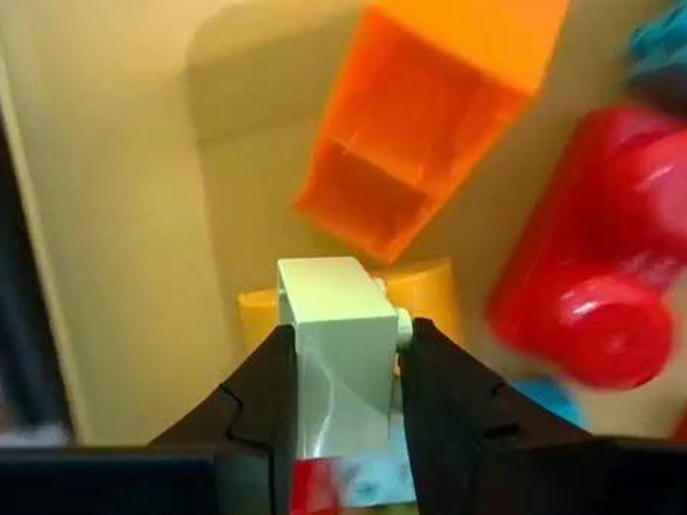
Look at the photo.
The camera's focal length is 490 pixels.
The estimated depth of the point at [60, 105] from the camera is 143mm.
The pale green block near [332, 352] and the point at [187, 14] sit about 107mm from each other.
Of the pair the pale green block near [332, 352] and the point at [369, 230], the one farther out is the point at [369, 230].
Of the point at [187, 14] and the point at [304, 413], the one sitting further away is the point at [187, 14].
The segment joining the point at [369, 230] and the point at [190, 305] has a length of 68mm.
